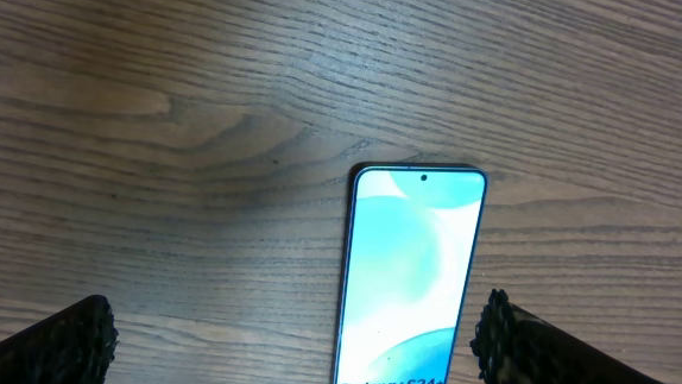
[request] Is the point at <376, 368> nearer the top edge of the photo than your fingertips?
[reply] no
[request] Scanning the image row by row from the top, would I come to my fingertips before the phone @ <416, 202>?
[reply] no
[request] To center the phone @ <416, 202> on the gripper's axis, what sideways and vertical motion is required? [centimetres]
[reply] right 6.1, down 2.9
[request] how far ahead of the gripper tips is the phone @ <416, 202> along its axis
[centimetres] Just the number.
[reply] 11.0
